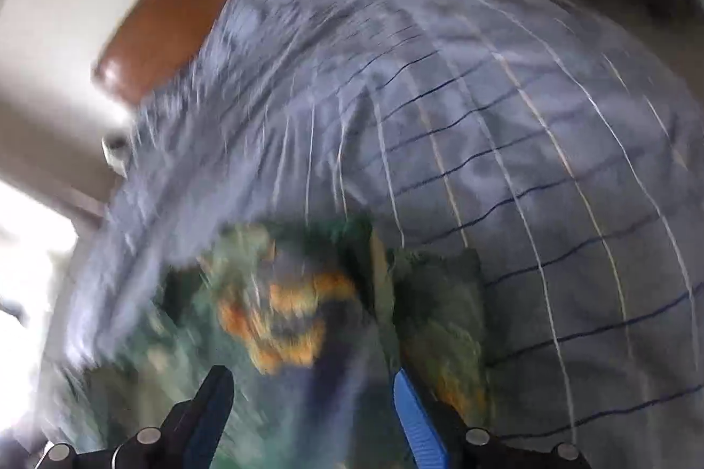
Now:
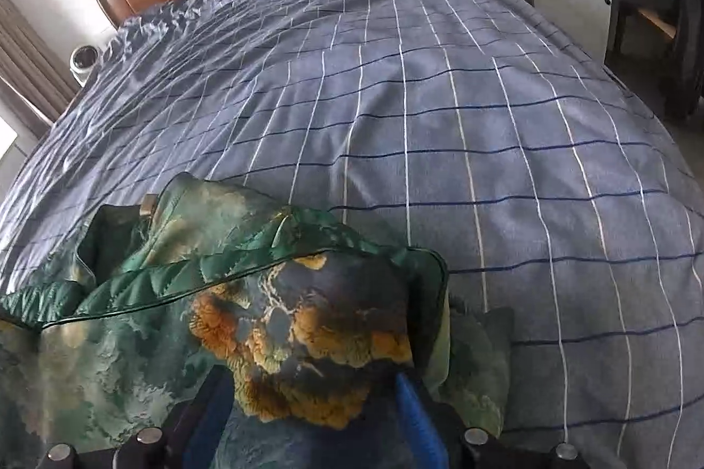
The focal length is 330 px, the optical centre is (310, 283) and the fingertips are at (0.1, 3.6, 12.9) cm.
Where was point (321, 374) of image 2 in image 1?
[291, 328]
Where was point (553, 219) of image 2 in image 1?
[516, 160]
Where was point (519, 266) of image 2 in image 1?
[489, 213]
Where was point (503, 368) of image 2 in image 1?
[466, 297]
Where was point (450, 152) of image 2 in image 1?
[417, 139]
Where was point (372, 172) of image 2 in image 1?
[362, 179]
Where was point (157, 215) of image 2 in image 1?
[210, 260]
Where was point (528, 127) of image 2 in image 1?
[479, 89]
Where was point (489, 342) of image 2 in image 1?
[447, 277]
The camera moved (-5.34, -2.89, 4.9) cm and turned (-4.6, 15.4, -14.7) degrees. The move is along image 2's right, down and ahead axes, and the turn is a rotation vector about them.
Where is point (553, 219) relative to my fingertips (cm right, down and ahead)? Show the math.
In image 1: (516, 160)
Lens distortion: too large to triangulate
Estimated depth ≈ 17.8 cm
Right of the camera ≈ 16.7 cm
Down from the camera ≈ -4.5 cm
Offset = (right, down, depth) − fingertips = (16.7, -4.5, 17.8) − (0.1, 3.6, 12.9) = (16.6, -8.1, 4.9) cm
Between the fingers? no
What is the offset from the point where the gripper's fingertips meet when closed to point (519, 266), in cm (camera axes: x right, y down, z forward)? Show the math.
In image 1: (489, 213)
Lens distortion: too large to triangulate
Estimated depth ≈ 17.6 cm
Right of the camera ≈ 13.1 cm
Down from the camera ≈ -1.1 cm
Offset = (right, down, depth) − fingertips = (13.1, -1.1, 17.6) − (0.1, 3.6, 12.9) = (13.0, -4.7, 4.7) cm
Between the fingers? no
